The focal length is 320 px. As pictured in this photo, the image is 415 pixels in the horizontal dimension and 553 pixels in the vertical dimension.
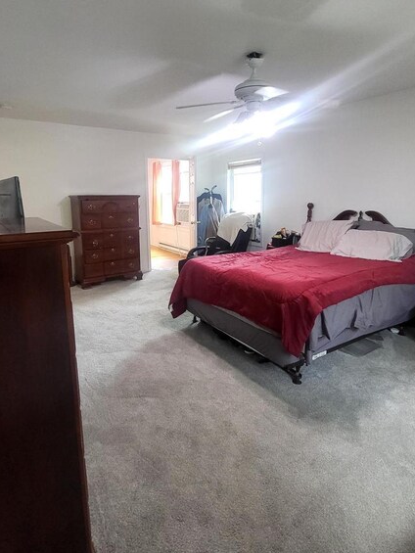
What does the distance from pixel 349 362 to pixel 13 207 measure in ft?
8.59

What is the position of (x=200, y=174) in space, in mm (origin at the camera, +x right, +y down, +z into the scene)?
(-147, -1972, 6023)

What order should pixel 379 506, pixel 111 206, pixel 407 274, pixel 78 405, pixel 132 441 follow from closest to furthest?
pixel 78 405
pixel 379 506
pixel 132 441
pixel 407 274
pixel 111 206

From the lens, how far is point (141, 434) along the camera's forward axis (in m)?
1.95

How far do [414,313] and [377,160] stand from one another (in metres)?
1.70

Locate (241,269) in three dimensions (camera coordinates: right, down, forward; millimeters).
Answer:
(288, -75, 2795)

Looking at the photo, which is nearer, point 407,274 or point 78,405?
point 78,405

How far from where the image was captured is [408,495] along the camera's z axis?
158cm

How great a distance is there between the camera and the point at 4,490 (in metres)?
1.00

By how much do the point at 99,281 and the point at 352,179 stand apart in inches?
146

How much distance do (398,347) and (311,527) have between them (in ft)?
6.71

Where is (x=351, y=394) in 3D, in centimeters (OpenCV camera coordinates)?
(99, 79, 230)

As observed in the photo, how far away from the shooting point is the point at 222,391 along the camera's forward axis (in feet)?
7.69

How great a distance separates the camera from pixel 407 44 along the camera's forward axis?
2.19 meters

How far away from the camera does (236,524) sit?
1447 mm

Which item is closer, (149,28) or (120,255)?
(149,28)

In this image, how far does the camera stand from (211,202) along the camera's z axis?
5844mm

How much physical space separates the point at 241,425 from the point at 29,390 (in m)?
1.39

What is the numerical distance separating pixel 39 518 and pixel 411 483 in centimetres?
162

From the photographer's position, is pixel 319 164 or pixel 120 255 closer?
pixel 319 164

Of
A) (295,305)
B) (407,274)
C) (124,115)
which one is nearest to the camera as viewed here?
(295,305)

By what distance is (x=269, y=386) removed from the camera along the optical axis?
240 cm

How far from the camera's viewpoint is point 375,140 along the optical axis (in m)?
3.52
